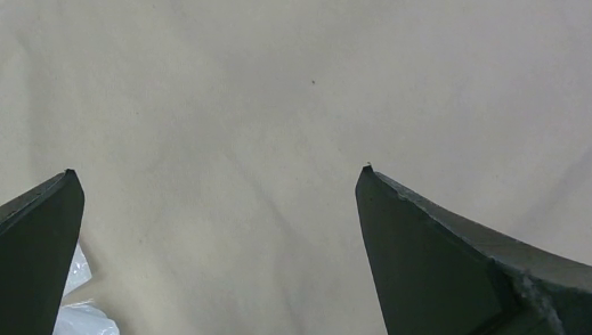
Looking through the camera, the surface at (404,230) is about 119 millimetres away.
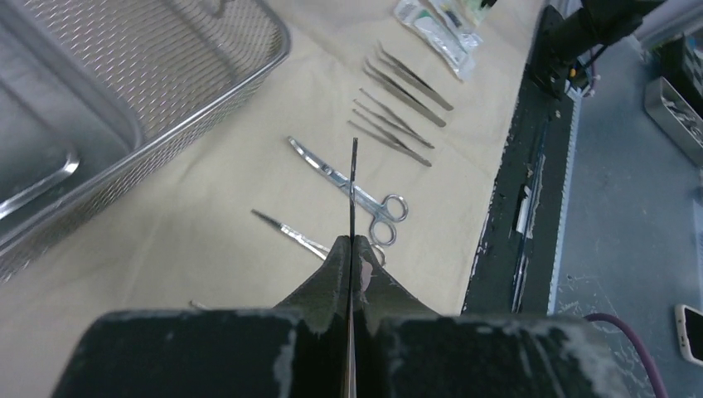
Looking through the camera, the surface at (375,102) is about 377 millimetres away.
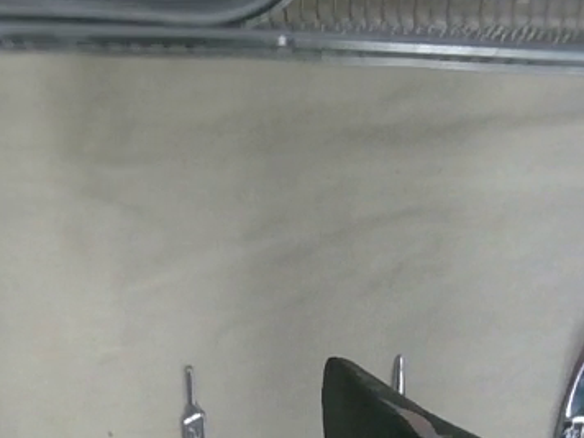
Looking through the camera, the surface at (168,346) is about 265 millimetres away.
